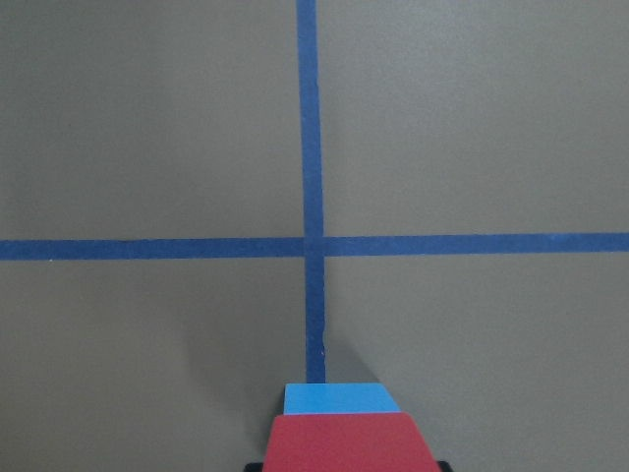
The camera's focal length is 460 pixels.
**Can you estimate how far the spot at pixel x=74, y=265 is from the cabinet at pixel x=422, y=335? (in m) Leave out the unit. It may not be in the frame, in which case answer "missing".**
missing

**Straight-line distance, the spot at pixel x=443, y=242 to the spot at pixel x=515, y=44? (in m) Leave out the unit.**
0.111

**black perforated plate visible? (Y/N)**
N

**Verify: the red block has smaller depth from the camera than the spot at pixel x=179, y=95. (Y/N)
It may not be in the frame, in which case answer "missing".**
Y

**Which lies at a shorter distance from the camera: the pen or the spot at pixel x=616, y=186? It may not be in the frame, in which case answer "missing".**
missing

